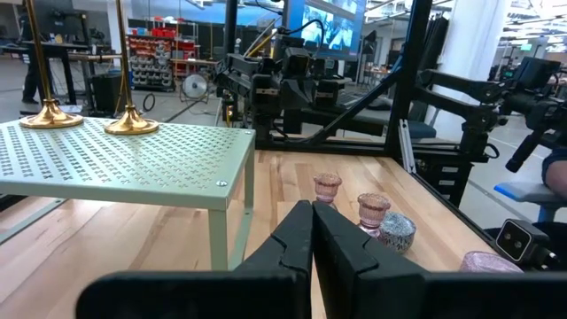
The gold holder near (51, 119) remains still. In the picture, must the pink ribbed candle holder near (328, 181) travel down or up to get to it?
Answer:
up
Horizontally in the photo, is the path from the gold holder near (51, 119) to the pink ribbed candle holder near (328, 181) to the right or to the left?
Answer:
right
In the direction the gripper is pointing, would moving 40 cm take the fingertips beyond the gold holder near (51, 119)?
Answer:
Yep.
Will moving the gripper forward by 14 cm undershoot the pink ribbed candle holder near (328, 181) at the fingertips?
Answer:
Yep.
